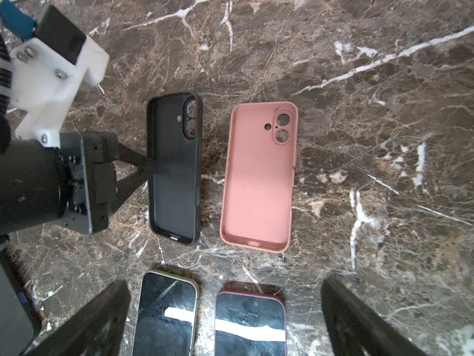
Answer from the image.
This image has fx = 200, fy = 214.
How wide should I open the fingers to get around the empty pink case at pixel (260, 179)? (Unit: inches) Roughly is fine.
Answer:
Around 3 inches
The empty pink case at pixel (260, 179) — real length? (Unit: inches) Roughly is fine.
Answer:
Around 6 inches
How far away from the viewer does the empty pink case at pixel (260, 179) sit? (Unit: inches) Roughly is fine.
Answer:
Around 9 inches
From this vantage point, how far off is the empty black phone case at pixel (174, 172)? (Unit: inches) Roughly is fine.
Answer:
Around 9 inches
